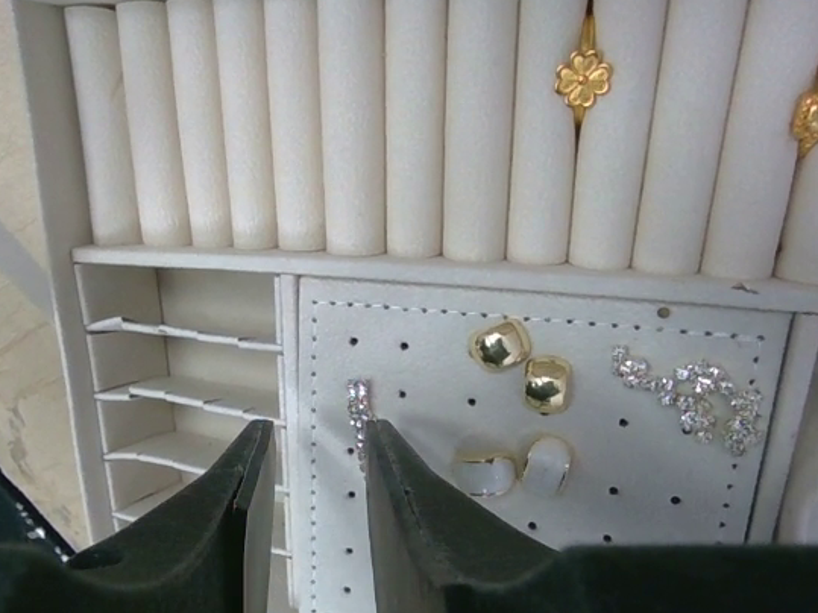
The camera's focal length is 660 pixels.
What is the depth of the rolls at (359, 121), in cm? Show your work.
Actual size ~ 1.4 cm
Edges: (322, 122), (382, 121)
Apparent size = sqrt((382 - 322)**2 + (122 - 121)**2) = 60 px
Distance from the camera = focal length * actual size / apparent size = 660 * 1.4 / 60 = 15.4 cm
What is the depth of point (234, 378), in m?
0.210
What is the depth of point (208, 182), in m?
0.165
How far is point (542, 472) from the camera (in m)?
0.144
